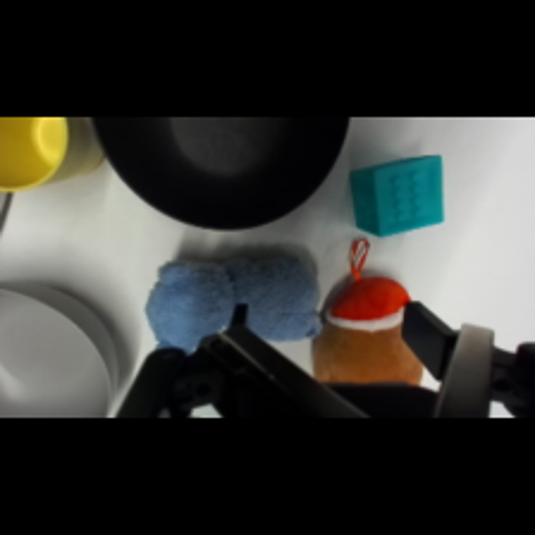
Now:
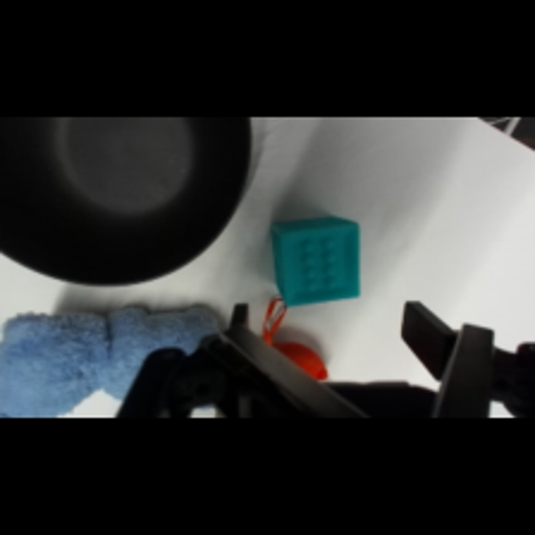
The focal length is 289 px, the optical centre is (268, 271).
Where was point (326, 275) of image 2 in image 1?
[413, 206]
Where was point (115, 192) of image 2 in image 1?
[216, 157]
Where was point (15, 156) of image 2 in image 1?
[141, 132]
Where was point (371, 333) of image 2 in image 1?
[442, 264]
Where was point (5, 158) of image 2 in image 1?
[136, 134]
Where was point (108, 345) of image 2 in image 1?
[233, 285]
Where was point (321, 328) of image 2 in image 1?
[397, 264]
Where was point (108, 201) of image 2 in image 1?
[210, 166]
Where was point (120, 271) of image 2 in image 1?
[241, 219]
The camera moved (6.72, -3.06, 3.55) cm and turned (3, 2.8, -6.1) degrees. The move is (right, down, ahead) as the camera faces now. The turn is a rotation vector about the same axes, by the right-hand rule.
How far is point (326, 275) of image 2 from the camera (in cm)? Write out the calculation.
In image 1: (413, 206)
Lens distortion: small
Corrected for the turn = (413, 206) rotated by (-3, -2.8, 6.1) degrees = (400, 237)
Parallax in x = 400 − 326 = 74 px
Pixels from centre = 400 − 268 = 132 px
Depth = (focal length × move right − pixels from centre × move ahead) / parallax = (289 × 6.72 − 132 × 3.55) / 74 = (1942.08 − 468.6) / 74 = 1473.48 / 74 = 19.9 cm
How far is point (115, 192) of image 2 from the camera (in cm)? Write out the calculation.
In image 1: (216, 157)
Lens distortion: small
Corrected for the turn = (216, 157) rotated by (-3, -2.8, 6.1) degrees = (214, 168)
Parallax in x = 214 − 115 = 99 px
Pixels from centre = 214 − 268 = -54 px
Depth = (focal length × move right − pixels from centre × move ahead) / parallax = (289 × 6.72 − (-54) × 3.55) / 99 = (1942.08 − (-191.7)) / 99 = 2133.78 / 99 = 21.6 cm
